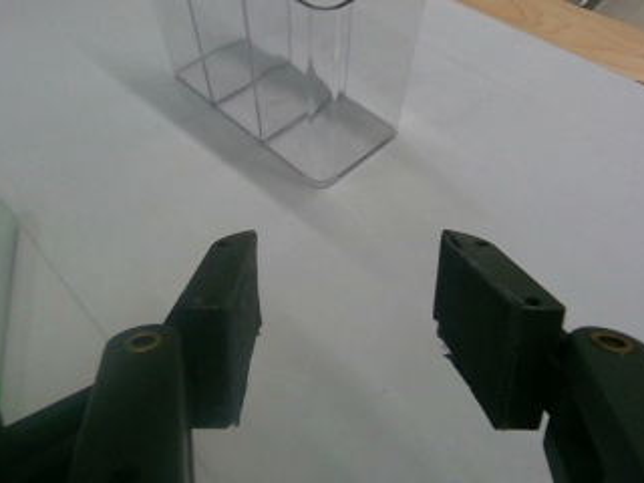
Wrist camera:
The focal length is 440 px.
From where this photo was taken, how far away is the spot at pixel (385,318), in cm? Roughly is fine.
17

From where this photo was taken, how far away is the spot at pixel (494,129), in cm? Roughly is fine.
23

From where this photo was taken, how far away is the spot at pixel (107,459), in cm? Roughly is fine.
5

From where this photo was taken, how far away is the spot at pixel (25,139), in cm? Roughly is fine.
22

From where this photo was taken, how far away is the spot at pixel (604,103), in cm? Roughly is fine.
25

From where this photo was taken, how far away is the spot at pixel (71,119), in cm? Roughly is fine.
23

